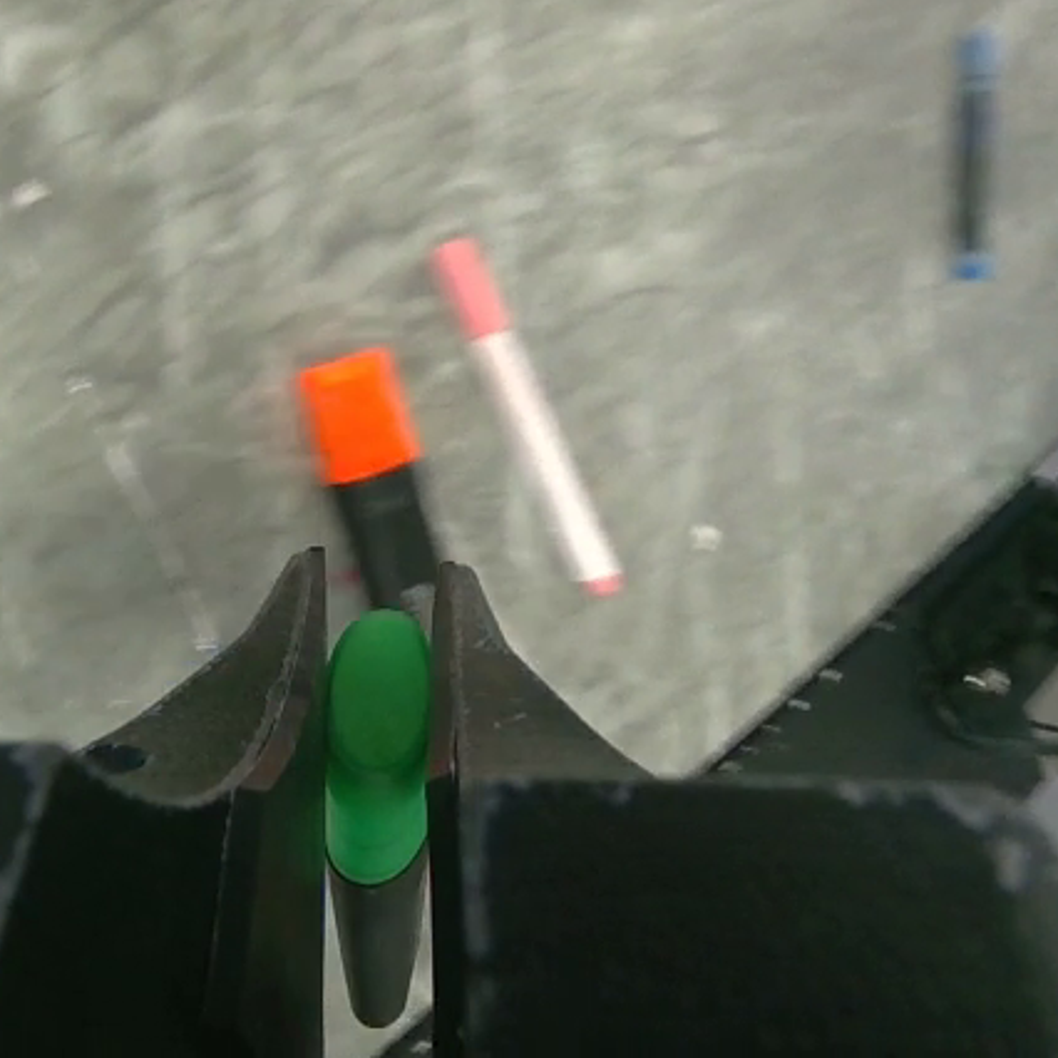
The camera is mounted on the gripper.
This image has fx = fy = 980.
Suppose someone stood far beyond both objects, looking straight back toward the camera. Which would be nearer to them, the orange marker at (x=358, y=423) or the green marker at (x=376, y=828)? Answer: the orange marker
If a second camera were placed far out along the first camera's view direction, facing back at it, which object would it see as more distant, the orange marker at (x=358, y=423) or the green marker at (x=376, y=828)? Answer: the green marker
